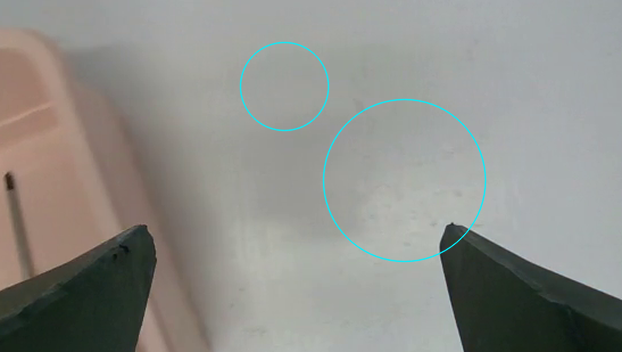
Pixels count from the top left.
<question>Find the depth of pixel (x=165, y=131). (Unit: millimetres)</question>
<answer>Pixel (x=165, y=131) sits about 410 mm away.</answer>
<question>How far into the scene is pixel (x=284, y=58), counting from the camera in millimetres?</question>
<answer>Its depth is about 409 mm.</answer>
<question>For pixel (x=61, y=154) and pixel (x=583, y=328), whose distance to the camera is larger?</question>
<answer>It would be pixel (x=61, y=154).</answer>
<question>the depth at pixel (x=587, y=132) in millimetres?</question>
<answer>Approximately 410 mm.</answer>
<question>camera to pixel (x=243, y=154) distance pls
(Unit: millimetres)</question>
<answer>Roughly 410 mm from the viewpoint.</answer>
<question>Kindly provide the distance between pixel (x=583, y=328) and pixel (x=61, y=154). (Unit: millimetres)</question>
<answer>Around 421 mm.</answer>
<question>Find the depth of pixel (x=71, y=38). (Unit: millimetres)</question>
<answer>That's 408 mm.</answer>
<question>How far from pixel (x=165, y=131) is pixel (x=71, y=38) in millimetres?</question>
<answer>About 112 mm.</answer>
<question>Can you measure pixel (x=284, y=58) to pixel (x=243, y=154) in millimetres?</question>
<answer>It comes to 87 mm.</answer>
